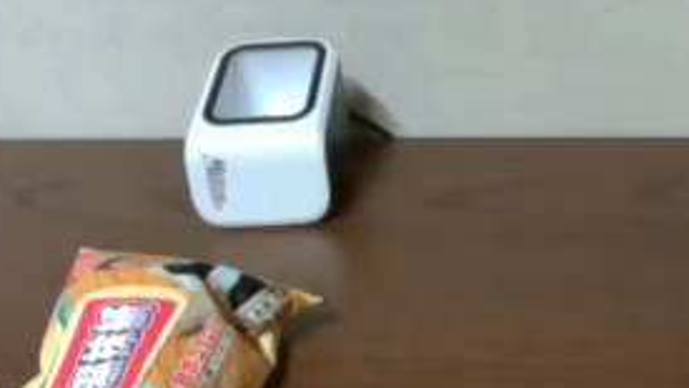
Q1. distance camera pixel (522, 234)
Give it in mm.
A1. 480 millimeters

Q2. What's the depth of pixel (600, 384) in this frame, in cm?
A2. 34.9 centimeters

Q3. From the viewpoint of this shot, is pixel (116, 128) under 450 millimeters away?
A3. No

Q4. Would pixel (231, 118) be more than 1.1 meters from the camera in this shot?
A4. No

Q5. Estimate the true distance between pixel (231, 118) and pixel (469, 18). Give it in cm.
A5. 18.1 centimeters

